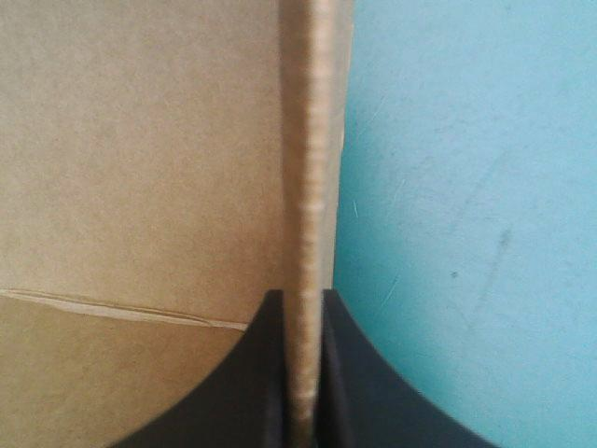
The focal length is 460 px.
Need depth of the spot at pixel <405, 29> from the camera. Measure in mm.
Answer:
Approx. 311 mm.
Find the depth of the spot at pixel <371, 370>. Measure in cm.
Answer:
Approx. 8.2 cm.
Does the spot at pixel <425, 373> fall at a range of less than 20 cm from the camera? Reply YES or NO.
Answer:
NO.
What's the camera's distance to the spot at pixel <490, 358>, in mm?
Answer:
Approx. 295 mm.
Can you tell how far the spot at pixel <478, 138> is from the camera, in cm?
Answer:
Approx. 30.2 cm.
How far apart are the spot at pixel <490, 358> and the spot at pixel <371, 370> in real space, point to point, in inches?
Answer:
Approx. 9.8 in.
